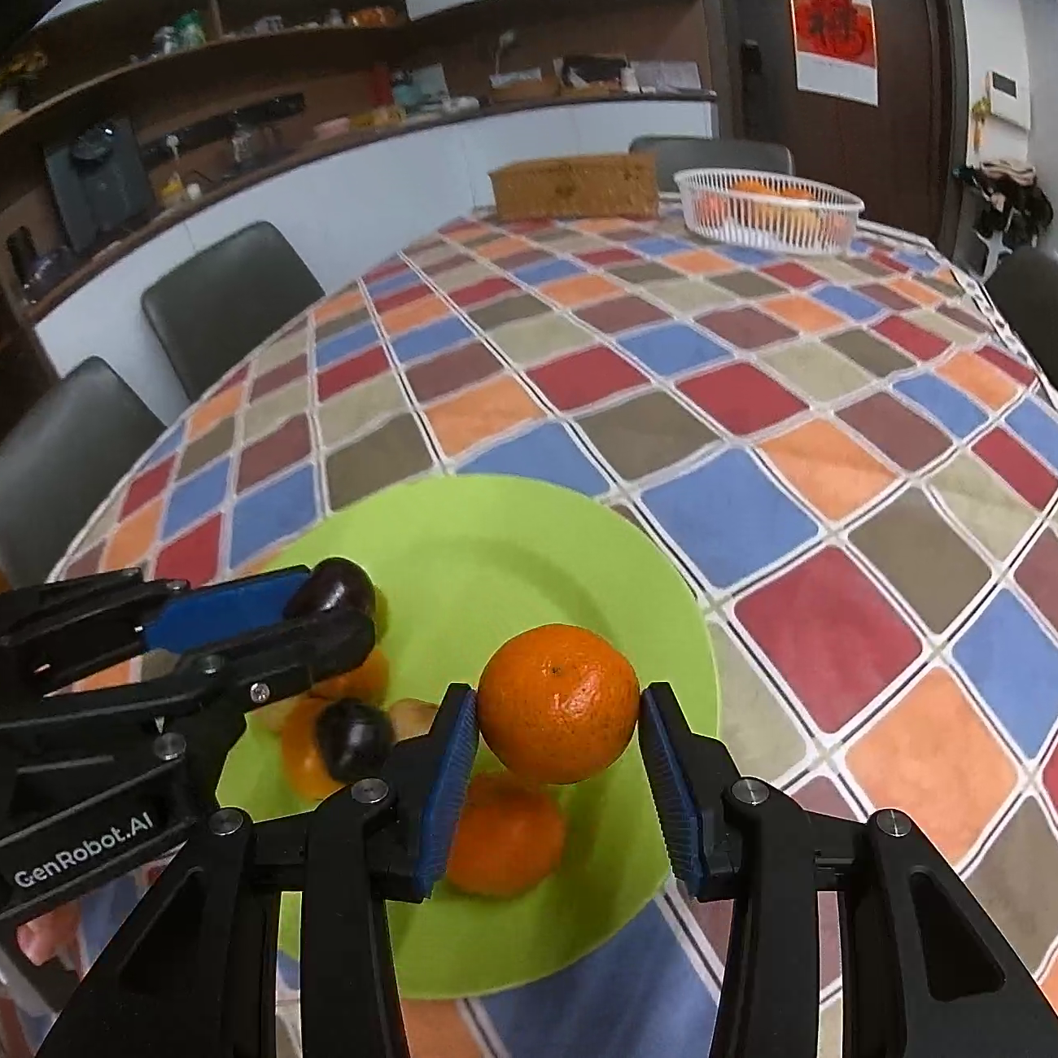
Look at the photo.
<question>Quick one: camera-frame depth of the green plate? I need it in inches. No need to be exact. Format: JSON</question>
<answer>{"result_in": 9}</answer>
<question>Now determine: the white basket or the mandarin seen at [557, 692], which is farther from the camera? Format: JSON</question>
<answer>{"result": "white basket"}</answer>
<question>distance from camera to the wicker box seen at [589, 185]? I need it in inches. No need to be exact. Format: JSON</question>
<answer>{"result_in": 23}</answer>
